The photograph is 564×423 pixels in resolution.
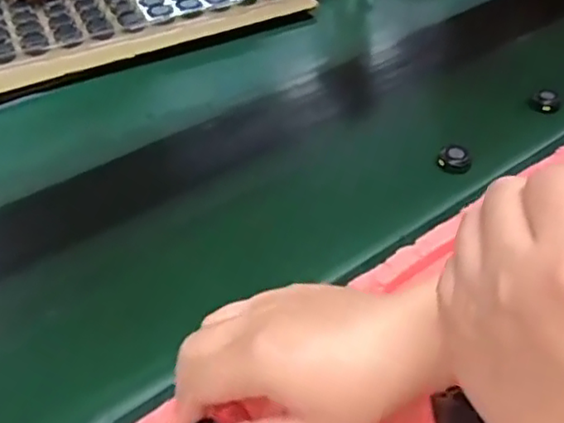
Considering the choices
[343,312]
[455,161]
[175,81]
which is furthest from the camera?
[175,81]

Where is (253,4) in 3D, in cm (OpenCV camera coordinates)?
(-3.7, -27.2, 79.9)

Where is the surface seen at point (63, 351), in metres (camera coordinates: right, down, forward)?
(-0.149, 0.094, 0.453)

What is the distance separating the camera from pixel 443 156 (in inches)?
22.36

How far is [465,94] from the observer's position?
64.4 cm

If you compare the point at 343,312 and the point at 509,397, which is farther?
the point at 343,312

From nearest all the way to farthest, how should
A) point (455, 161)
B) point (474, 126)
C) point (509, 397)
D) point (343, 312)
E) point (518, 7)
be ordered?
point (509, 397), point (343, 312), point (455, 161), point (474, 126), point (518, 7)

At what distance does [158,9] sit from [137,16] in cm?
3.1

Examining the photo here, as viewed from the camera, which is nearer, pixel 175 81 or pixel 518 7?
pixel 175 81

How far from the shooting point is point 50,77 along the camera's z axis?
0.698 metres

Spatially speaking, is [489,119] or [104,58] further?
[104,58]

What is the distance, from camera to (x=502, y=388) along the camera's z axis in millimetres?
214

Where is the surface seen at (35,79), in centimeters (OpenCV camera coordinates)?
(-27.2, -14.8, 69.7)

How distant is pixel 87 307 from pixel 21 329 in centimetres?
4.4

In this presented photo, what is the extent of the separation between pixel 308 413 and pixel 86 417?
185 millimetres

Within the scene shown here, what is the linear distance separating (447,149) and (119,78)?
0.368 meters

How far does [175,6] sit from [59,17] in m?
0.144

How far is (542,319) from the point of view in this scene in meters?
0.199

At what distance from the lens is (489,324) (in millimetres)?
214

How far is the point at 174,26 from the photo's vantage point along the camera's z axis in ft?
2.514

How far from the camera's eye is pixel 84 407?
42.2 centimetres

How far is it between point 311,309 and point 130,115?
42.4cm

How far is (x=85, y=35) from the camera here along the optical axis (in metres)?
0.748
